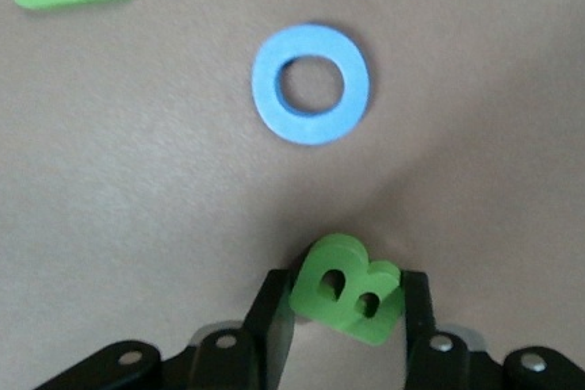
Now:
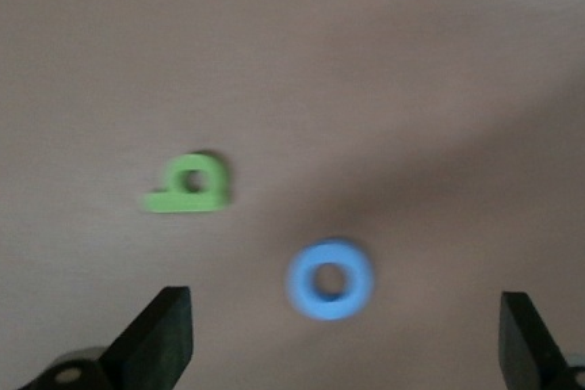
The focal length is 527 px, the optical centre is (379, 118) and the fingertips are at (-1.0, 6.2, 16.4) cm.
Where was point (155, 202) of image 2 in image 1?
out of view
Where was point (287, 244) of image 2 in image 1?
[238, 37]
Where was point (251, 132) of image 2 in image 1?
out of view
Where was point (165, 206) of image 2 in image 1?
out of view
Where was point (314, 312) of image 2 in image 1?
[287, 130]
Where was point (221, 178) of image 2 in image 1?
out of view
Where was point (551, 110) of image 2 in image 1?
out of view
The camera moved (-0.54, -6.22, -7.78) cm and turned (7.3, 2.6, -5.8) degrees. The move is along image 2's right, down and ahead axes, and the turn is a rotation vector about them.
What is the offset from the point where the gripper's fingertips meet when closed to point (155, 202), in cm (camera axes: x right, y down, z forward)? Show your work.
Same point in image 1: out of view, so can't triangulate
Depth ≈ 21.6 cm
Right of the camera = (x - centre x) * depth / focal length = (155 - 379) * 21.6 / 527 = -9.2 cm
Down from the camera = (y - centre y) * depth / focal length = (202 - 118) * 21.6 / 527 = 3.4 cm
From the fingertips = (right, down, depth) - fingertips = (-9.2, 3.4, 21.6) - (-1.0, 6.2, 16.4) = (-8.2, -2.8, 5.2) cm
Would the fingertips close on that exact spot? no
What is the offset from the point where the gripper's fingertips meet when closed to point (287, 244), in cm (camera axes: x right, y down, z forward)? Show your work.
Same point in image 1: (238, 37)
Lens distortion: small
Without the rotation = (238, 37) rotated by (-7.3, -2.6, 5.8) degrees = (220, 89)
Parallax in y = 89 - 244 = -155 px
Pixels from centre = 89 - 118 = -29 px
Depth = (focal length * move down - pixels from centre * move ahead) / parallax = (527 * (-6.22) - (-29) * (-7.78)) / (-155) = (-3277.94 - 225.62) / (-155) = -3503.56 / (-155) = 22.6 cm
Right of the camera = (x - centre x) * depth / focal length = (287 - 379) * 22.6 / 527 = -3.9 cm
Down from the camera = (y - centre y) * depth / focal length = (244 - 118) * 22.6 / 527 = 5.4 cm
From the fingertips = (right, down, depth) - fingertips = (-3.9, 5.4, 22.6) - (-1.0, 6.2, 16.4) = (-2.9, -0.8, 6.2) cm
Would the fingertips close on that exact spot? no
